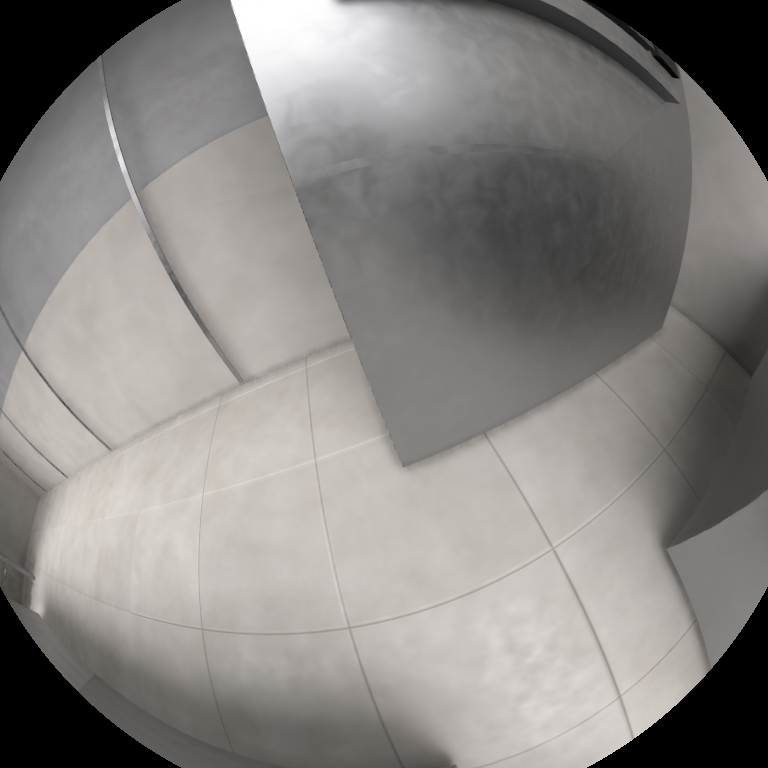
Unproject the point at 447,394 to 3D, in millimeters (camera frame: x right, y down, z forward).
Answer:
(161, 27, 651)

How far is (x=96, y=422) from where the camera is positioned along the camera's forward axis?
1152 millimetres

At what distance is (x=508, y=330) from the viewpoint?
0.57m

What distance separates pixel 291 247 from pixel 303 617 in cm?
141.9

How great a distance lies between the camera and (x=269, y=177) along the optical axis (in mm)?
794

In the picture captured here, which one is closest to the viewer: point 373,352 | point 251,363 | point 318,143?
point 318,143

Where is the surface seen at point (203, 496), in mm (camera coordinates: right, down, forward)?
(-810, 505, 904)

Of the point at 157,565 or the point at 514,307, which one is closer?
the point at 514,307

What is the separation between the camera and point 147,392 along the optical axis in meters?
1.21

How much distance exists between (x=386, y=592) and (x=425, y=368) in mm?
610

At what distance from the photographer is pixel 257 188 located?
2.654ft

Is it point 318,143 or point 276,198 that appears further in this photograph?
point 276,198

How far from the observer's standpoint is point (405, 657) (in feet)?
1.33

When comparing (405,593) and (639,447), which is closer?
(405,593)

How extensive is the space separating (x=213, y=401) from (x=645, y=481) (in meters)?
2.13

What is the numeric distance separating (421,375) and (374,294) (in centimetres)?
22.7

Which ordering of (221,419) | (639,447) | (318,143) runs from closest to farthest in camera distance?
(318,143) < (639,447) < (221,419)

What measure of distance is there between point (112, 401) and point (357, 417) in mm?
1817

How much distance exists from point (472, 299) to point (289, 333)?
1078 mm

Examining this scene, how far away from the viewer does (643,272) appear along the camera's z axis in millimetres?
567

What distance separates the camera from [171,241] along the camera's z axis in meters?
0.80

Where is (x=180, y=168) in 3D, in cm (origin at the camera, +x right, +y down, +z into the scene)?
(-88.1, -93.3, 60.1)

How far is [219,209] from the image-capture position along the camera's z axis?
31.75 inches
